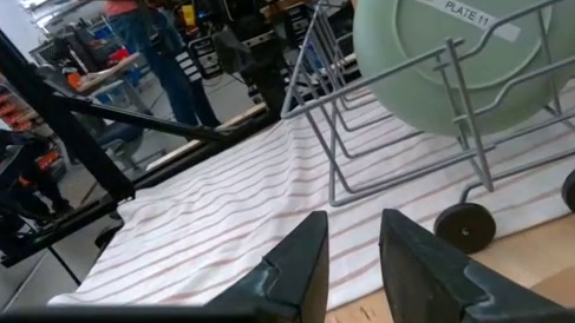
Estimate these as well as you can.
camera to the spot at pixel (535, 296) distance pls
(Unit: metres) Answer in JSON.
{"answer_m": 0.057}

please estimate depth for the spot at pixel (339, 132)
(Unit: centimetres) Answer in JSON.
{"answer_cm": 57.8}

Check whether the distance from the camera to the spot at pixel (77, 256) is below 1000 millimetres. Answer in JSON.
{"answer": true}

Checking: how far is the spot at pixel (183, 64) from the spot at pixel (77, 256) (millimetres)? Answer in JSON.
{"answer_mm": 1873}

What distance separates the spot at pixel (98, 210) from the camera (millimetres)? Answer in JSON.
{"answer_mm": 817}

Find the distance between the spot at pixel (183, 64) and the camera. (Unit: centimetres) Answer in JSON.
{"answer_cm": 244.5}

